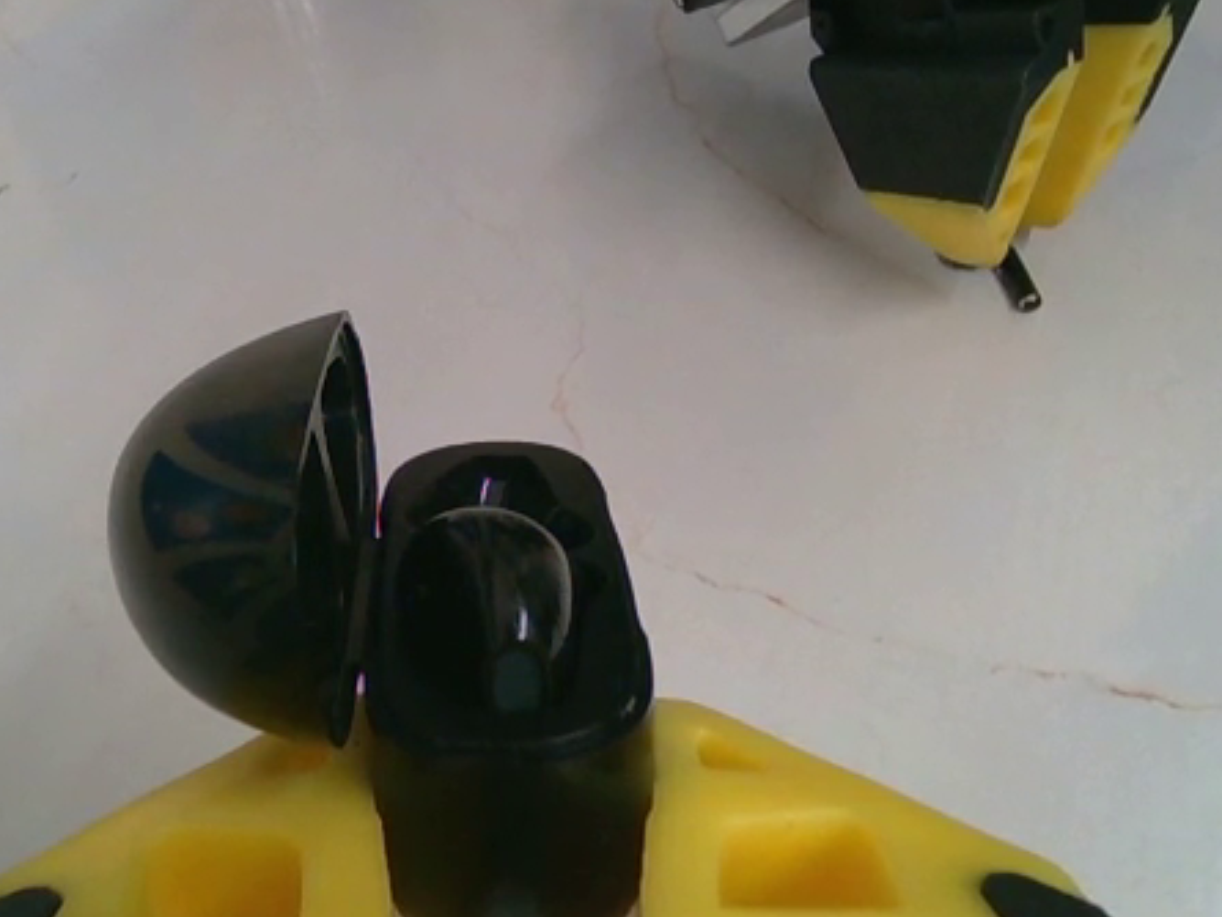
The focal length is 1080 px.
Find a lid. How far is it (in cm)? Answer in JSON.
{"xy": [243, 490], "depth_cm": 7.6}
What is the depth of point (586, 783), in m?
0.07
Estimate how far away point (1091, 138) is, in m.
0.29
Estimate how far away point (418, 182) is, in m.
0.35
